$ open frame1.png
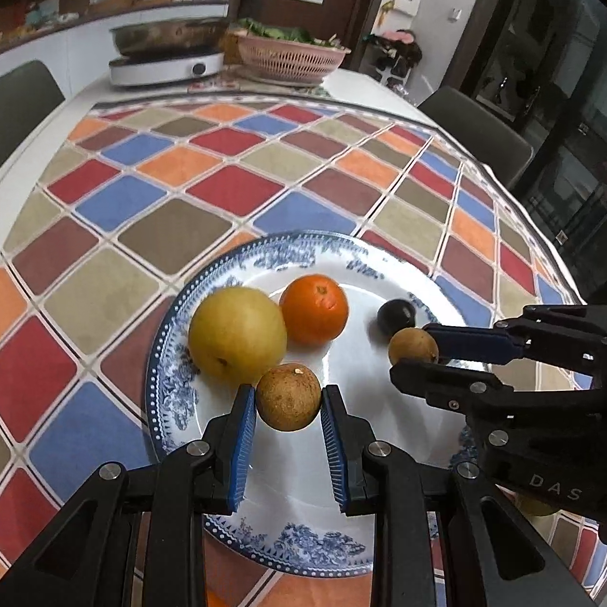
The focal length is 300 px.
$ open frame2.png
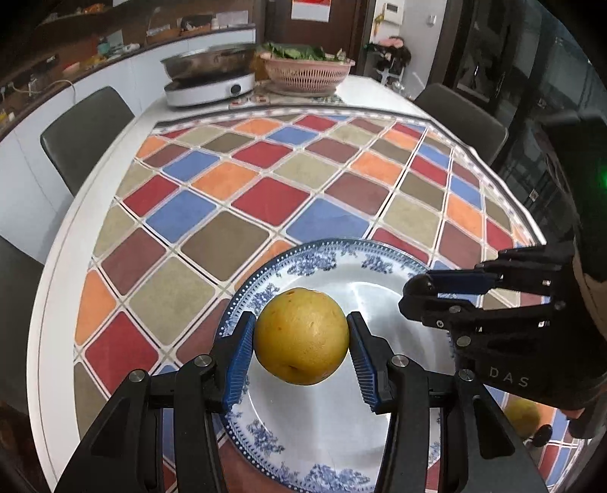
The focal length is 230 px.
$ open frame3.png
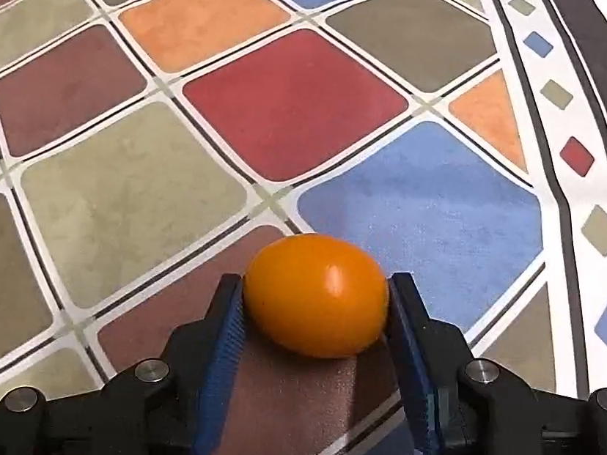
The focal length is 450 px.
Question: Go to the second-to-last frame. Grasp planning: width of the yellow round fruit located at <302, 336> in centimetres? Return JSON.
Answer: {"estimate_cm": 4.3}

